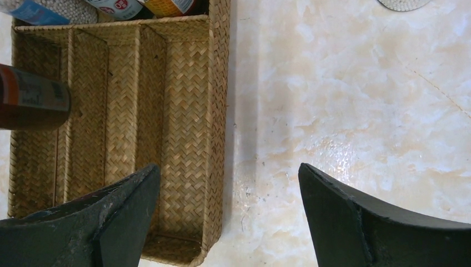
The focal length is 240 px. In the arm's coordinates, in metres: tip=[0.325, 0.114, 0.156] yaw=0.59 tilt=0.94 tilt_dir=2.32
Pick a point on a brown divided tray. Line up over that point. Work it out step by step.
Brown divided tray: pixel (141, 69)
Going straight down, the gripper lands at: (257, 158)
Error right in the image ≈ -0.117 m
Error up in the image ≈ 0.098 m
Image right, in the arm's axes = (cos(yaw), sin(yaw)) = (cos(0.59), sin(0.59)) = (0.831, 0.556)
Image up, in the arm's axes = (-sin(yaw), cos(yaw)) = (-0.556, 0.831)
Move = error right · image right + error up · image up = -0.117 · (0.831, 0.556) + 0.098 · (-0.556, 0.831) = (-0.152, 0.016) m
Target = tip + move = (0.325, 0.114) + (-0.152, 0.016) = (0.173, 0.130) m
Length of the move = √((-0.152)² + 0.016²) = 0.153 m
Lined up already (within 0.02 m)? 0.153 ≥ 0.02, so no
